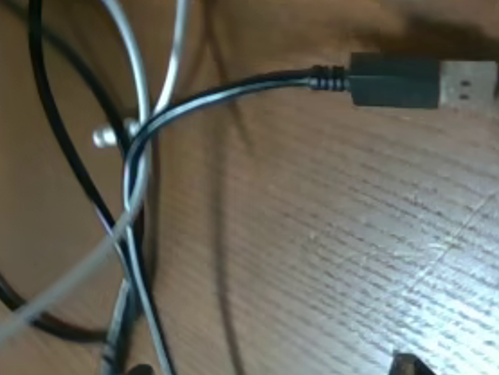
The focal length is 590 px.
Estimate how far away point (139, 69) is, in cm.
20.9
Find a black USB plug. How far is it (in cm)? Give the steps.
Position in the image: (402, 83)
Opposite edges: (348, 78), (493, 88)
Size in pixels = √((493 - 348)² + (88 - 78)²) = 145 px
True size ≈ 3.5 cm
Depth = focal length × true size / size in pixels = 590 × 3.5 / 145 = 14.2 cm
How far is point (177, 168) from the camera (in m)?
0.209
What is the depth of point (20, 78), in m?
0.257
